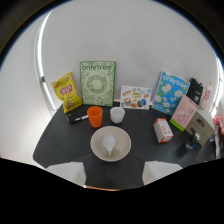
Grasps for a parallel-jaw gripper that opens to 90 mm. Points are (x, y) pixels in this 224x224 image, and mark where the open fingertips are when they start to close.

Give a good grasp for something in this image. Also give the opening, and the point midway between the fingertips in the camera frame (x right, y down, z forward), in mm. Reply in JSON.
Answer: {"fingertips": [[108, 114], [125, 116]], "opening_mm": 90, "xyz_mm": [26, 17, 462]}

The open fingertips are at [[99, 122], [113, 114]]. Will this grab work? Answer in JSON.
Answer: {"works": false, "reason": "slips"}

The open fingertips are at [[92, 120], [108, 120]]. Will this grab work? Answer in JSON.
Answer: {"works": false, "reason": "finger_hits_object"}

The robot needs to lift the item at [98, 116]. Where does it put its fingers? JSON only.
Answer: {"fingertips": [[87, 120], [103, 119]]}

